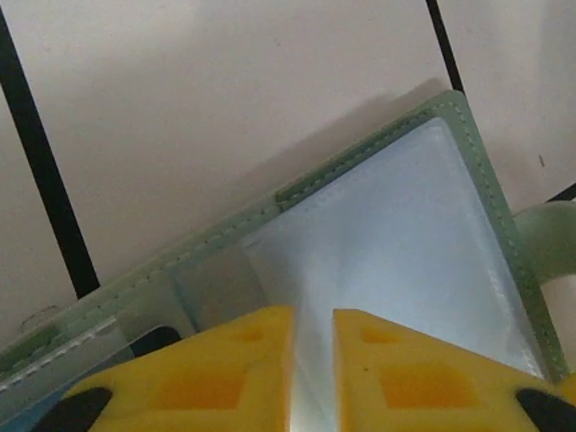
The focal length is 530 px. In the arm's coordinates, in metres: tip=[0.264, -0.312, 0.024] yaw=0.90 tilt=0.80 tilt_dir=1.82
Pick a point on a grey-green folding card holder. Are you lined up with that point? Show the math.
Grey-green folding card holder: pixel (400, 232)
Going straight down, the gripper lands at: (291, 328)
Gap right in the image ≈ 0.026 m
Gap up in the image ≈ 0.018 m
Image right, in the arm's axes = (cos(yaw), sin(yaw)) = (cos(0.90), sin(0.90)) = (0.622, 0.783)
Image up, in the arm's axes = (-sin(yaw), cos(yaw)) = (-0.783, 0.622)
Move = gap right * image right + gap up * image up = 0.026 * (0.622, 0.783) + 0.018 * (-0.783, 0.622) = (0.002, 0.032) m
New position = tip + move = (0.264, -0.312) + (0.002, 0.032) = (0.266, -0.280) m
Length of the move = sqrt(0.002^2 + 0.032^2) = 0.032 m
Lined up (within 0.02 m)? 0.032 >= 0.02, so no
